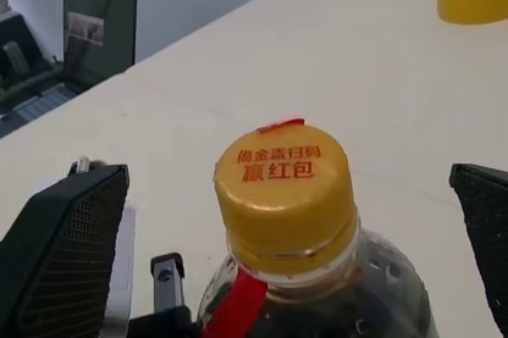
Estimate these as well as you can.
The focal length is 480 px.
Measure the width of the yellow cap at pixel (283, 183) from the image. About 2.6 centimetres, judging by the image.
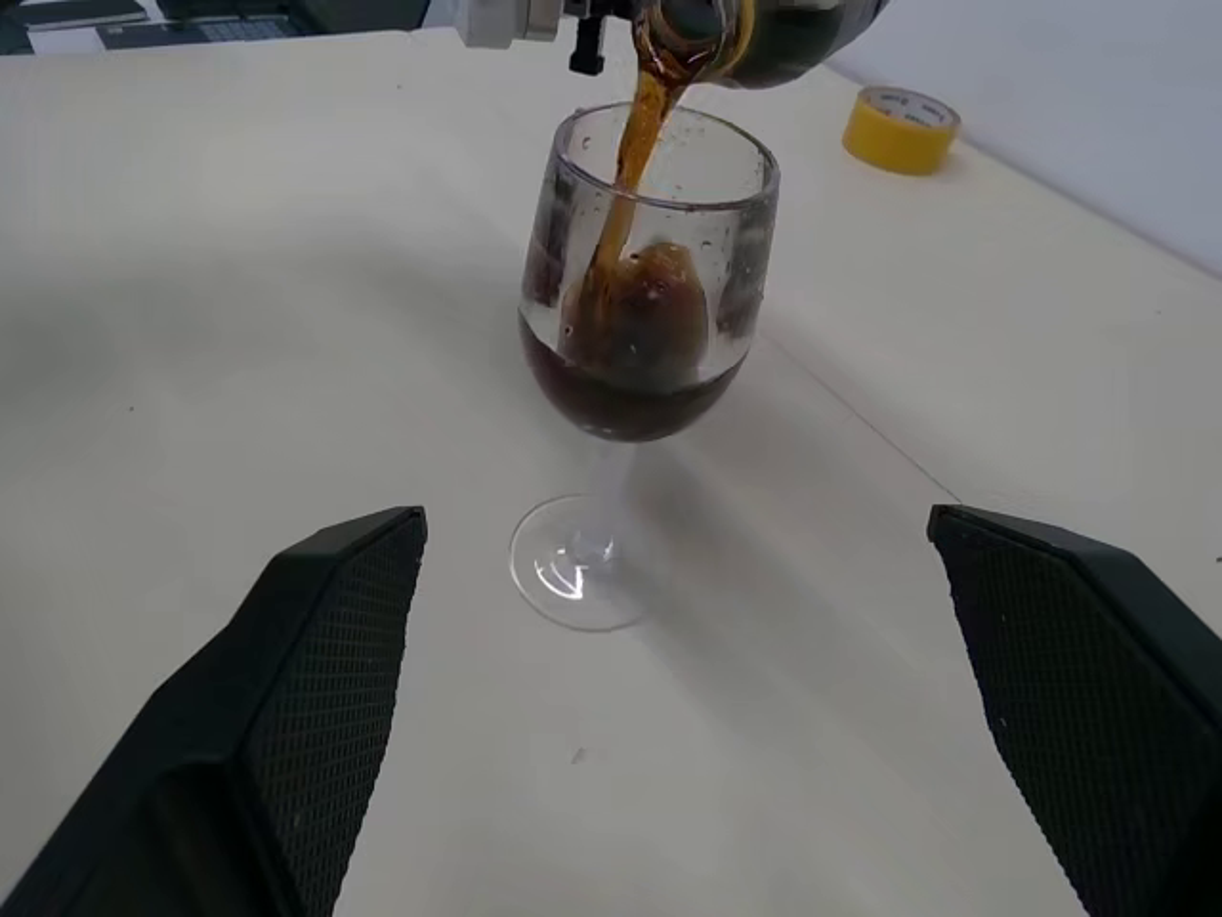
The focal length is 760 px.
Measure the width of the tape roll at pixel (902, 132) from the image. About 8.8 centimetres, judging by the image.
